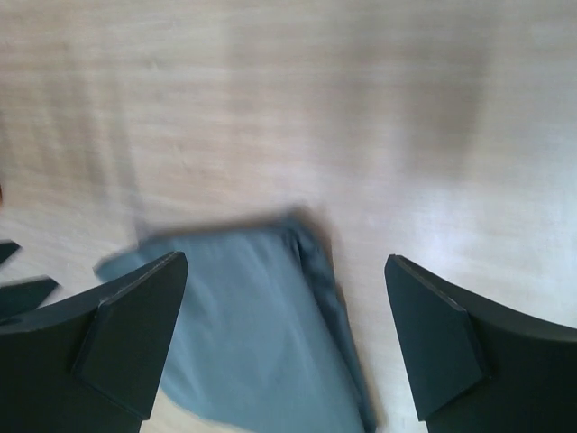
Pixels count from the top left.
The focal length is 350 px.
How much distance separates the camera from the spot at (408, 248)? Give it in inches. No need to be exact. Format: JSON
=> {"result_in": 9}
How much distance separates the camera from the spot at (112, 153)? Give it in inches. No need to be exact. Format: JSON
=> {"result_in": 13}
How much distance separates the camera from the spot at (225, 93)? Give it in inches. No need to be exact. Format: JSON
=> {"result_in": 10}
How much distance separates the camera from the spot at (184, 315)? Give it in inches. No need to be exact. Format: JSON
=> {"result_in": 13}
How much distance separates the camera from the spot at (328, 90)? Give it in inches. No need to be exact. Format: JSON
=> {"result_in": 8}
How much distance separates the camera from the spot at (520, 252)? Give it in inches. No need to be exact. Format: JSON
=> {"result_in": 8}
